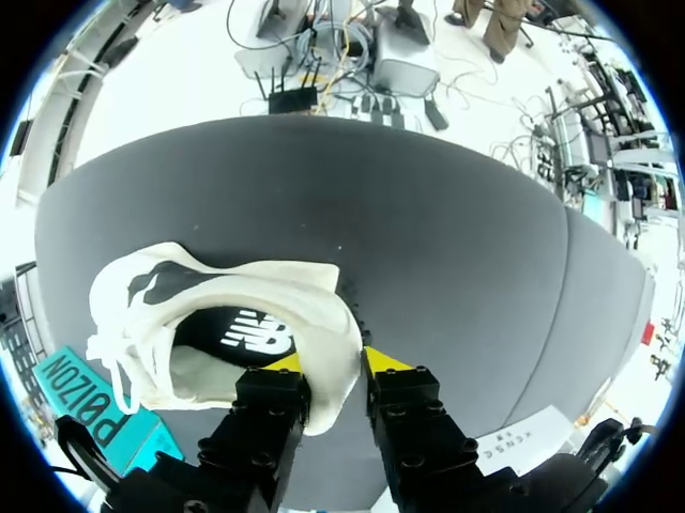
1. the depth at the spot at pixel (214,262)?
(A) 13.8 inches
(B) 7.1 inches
(B)
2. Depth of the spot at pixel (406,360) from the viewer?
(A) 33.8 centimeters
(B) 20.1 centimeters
(B)
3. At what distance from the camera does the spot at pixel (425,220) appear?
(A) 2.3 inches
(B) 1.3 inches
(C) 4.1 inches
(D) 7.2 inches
(D)
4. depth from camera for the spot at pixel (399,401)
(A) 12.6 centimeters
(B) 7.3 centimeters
(B)
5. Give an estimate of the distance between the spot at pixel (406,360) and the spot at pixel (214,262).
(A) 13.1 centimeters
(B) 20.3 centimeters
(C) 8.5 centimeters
(B)
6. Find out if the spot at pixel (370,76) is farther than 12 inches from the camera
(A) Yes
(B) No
(A)
